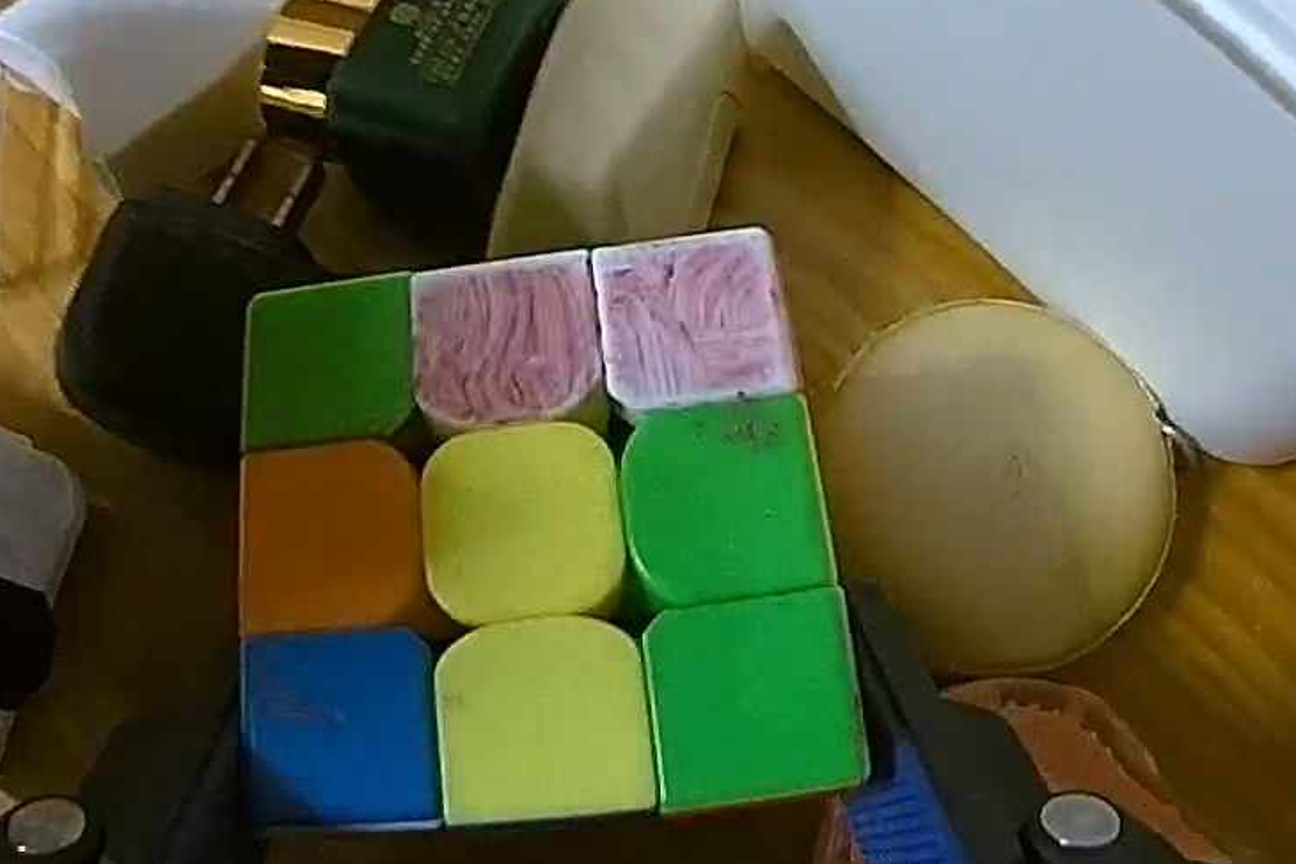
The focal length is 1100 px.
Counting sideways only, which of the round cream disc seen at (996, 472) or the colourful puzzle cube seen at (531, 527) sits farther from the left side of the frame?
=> the round cream disc
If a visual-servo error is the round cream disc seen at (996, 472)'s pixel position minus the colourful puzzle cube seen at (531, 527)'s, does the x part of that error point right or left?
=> right
